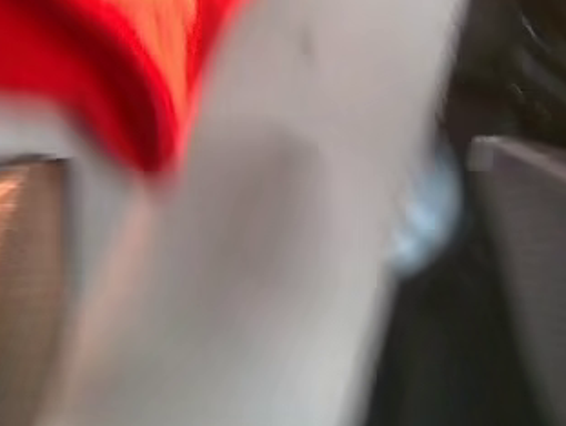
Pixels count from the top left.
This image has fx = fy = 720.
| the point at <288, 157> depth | 11 centimeters |
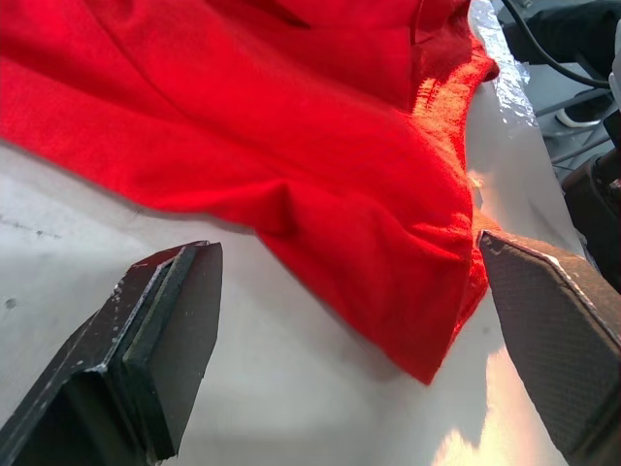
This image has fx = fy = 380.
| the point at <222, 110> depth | 12 centimeters |
